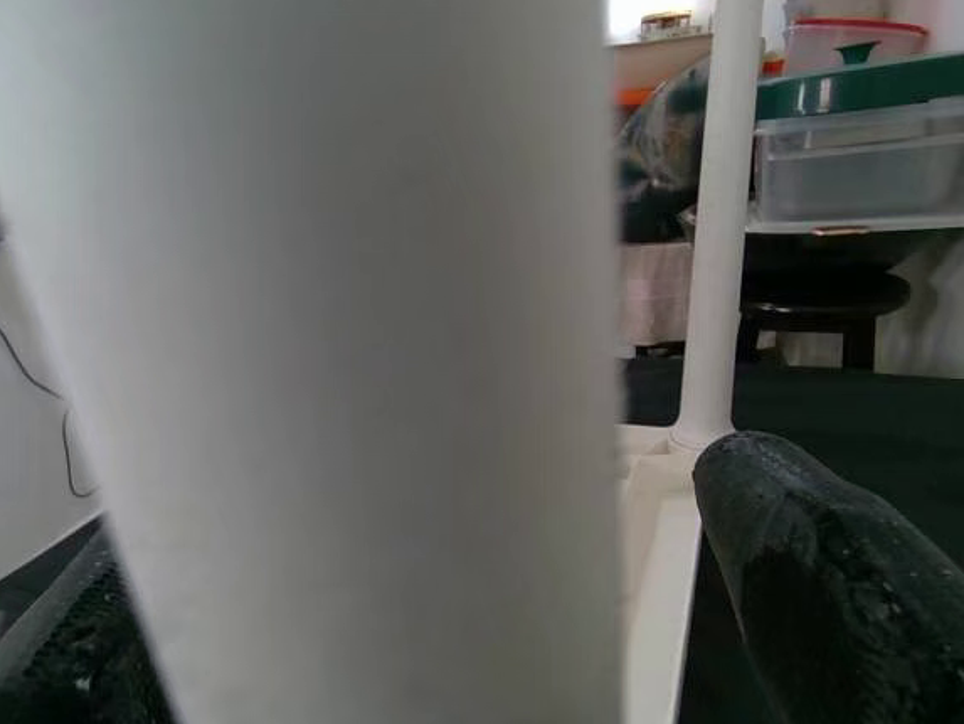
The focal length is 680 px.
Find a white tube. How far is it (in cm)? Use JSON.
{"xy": [704, 421], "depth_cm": 50.6}
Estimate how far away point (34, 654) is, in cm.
6.3
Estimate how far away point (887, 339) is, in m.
0.92
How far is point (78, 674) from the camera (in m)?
0.06
